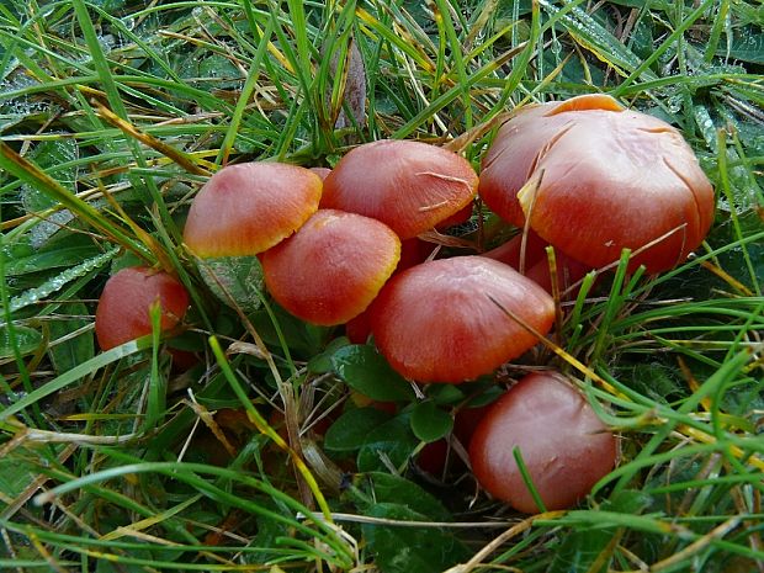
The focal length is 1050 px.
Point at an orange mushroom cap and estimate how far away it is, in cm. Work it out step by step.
Position in the image: (600, 181)
Edge pixels: (489, 149), (711, 218)
Apparent span = sqrt((711 - 489)**2 + (218 - 149)**2) = 232 px
Real span ~ 5.0 cm
Distance from the camera = focal length * real span / apparent span = 1050 * 5.0 / 232 = 22.6 cm
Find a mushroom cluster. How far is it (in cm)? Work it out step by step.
Position in the image: (466, 297)
Edge pixels: (106, 287), (703, 238)
Apparent span = sqrt((703 - 106)**2 + (287 - 238)**2) = 599 px
Real span ~ 12.9 cm
Distance from the camera = focal length * real span / apparent span = 1050 * 12.9 / 599 = 22.6 cm
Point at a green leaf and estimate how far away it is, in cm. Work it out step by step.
Position in the image: (404, 494)
Edge pixels: (360, 476), (451, 518)
Apparent span = sqrt((451 - 360)**2 + (518 - 476)**2) = 100 px
Real span ~ 2.1 cm
Distance from the camera = focal length * real span / apparent span = 1050 * 2.1 / 100 = 22.1 cm
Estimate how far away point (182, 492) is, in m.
0.237
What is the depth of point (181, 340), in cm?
25.4
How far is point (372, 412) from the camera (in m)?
0.237
